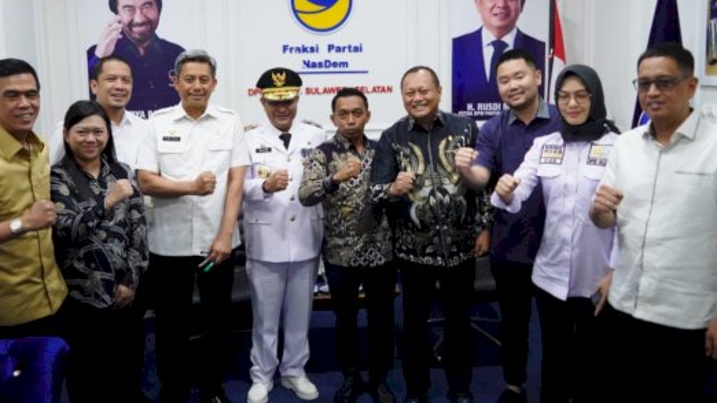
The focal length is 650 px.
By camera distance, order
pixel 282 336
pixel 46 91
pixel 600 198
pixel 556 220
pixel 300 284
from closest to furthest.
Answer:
1. pixel 600 198
2. pixel 556 220
3. pixel 300 284
4. pixel 282 336
5. pixel 46 91

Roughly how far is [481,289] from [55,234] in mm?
2276

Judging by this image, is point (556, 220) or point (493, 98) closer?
point (556, 220)

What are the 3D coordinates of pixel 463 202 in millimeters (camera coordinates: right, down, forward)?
(463, 6, 2850)

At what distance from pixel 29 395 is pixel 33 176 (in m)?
0.75

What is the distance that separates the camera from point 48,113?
5030 millimetres

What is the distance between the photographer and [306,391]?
131 inches

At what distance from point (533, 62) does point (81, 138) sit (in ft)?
6.00

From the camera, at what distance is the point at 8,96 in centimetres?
212

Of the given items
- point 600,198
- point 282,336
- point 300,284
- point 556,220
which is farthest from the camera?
point 282,336

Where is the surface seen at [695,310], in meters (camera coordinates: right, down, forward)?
(1.04, 0.33, 2.00)

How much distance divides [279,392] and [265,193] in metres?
1.09

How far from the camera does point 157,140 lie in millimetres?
2910

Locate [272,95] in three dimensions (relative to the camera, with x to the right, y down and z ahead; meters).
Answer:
(-0.40, -0.49, 3.00)

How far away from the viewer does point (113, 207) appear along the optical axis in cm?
241

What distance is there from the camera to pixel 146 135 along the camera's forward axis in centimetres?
289

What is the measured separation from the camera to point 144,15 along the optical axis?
5026 mm

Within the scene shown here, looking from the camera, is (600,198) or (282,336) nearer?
(600,198)

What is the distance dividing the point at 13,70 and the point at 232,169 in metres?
1.07

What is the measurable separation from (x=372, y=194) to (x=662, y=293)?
4.18ft

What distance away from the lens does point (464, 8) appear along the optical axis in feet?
17.3

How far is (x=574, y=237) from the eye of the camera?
253cm

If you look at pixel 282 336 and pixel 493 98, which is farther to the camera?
pixel 493 98
